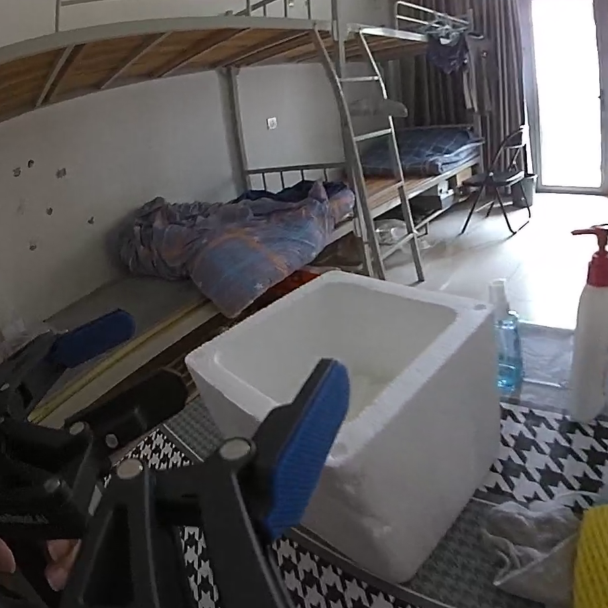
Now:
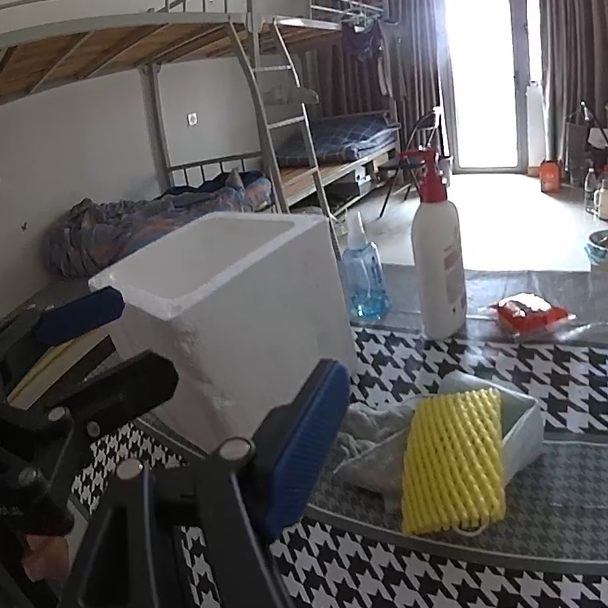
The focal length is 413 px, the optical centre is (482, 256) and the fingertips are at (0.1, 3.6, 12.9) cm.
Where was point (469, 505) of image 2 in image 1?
out of view
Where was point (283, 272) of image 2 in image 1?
[450, 378]
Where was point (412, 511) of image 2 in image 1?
out of view
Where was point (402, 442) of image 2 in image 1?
[570, 552]
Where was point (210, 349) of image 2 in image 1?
[375, 485]
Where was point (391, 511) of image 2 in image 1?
out of view
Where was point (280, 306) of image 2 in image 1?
[445, 415]
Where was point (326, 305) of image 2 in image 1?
[484, 401]
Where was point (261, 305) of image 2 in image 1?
[428, 421]
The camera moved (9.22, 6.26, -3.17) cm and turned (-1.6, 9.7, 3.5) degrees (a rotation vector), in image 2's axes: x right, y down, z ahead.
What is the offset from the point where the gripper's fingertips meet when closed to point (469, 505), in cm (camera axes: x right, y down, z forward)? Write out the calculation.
Match in image 1: out of view, so can't triangulate
Estimated depth ≈ 20.3 cm
Right of the camera ≈ -0.8 cm
Down from the camera ≈ 14.1 cm
Offset = (right, down, depth) - fingertips = (-0.8, 14.1, 20.3) - (0.1, 3.6, 12.9) = (-0.9, 10.5, 7.4) cm
Would closing now pinch that exact spot? no
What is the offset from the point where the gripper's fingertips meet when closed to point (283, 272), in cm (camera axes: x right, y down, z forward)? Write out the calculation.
Match in image 1: (450, 378)
Lens distortion: too large to triangulate
Estimated depth ≈ 28.4 cm
Right of the camera ≈ -14.9 cm
Down from the camera ≈ 1.2 cm
Offset = (right, down, depth) - fingertips = (-14.9, 1.2, 28.4) - (0.1, 3.6, 12.9) = (-15.0, -2.4, 15.5) cm
Would closing now pinch that exact spot? no
